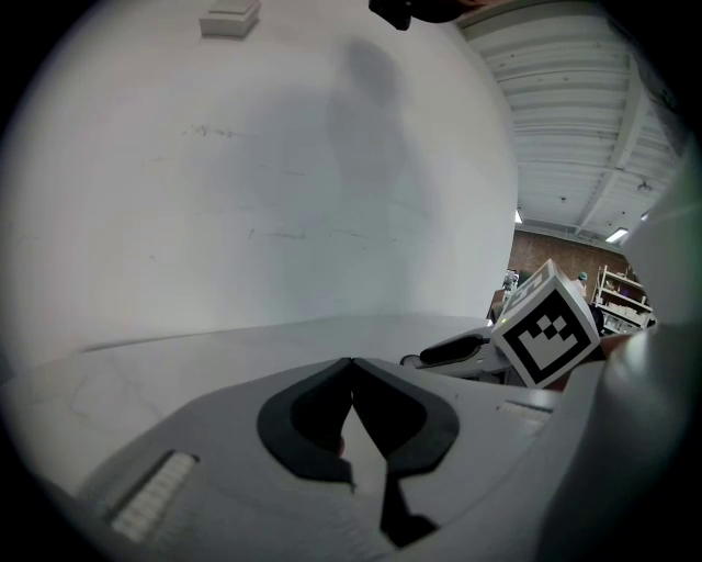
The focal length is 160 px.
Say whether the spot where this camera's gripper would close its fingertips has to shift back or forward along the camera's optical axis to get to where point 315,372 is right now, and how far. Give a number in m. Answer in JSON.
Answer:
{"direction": "back", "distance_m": 0.027}

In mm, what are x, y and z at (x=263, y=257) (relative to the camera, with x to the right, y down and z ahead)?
(-136, -35, 243)

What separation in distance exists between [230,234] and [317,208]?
143 mm

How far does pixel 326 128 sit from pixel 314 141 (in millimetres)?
35

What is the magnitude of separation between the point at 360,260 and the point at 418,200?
8.80 inches

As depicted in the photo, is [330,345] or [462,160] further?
[462,160]

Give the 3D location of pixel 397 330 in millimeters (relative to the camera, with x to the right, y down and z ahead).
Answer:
(102, 111, 337)

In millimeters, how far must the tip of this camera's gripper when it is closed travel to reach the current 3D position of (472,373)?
105

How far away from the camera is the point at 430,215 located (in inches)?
16.25

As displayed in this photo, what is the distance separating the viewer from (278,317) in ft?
0.925

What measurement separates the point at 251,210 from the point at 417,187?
0.368 m

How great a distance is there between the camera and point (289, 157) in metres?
0.216

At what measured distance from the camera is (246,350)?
0.210 m

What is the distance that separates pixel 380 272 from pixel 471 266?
545mm

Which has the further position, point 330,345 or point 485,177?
point 485,177

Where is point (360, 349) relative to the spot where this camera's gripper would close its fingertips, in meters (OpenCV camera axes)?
(0.010, 0.063, 0.151)

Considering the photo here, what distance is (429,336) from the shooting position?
328 mm

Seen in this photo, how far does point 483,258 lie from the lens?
710 millimetres

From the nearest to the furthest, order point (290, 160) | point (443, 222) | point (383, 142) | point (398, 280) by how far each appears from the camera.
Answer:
1. point (290, 160)
2. point (383, 142)
3. point (398, 280)
4. point (443, 222)

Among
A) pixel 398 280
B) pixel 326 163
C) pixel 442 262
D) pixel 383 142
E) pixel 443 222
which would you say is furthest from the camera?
pixel 442 262

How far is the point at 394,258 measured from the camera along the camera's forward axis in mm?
383

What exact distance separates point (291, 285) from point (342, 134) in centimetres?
29.0

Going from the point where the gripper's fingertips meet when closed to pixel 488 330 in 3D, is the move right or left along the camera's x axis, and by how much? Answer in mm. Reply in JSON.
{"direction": "right", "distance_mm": 165}

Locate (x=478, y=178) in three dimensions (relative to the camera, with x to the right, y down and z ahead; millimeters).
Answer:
(539, -422, 523)

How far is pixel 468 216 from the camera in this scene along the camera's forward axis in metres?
0.532

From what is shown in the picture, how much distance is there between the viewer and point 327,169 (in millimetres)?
252

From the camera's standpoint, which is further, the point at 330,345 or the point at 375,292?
the point at 375,292
